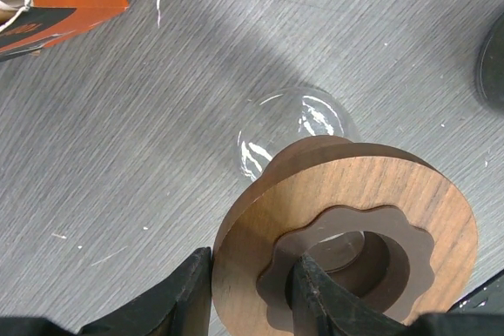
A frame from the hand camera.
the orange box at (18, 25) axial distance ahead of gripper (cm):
3
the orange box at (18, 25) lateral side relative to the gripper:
left
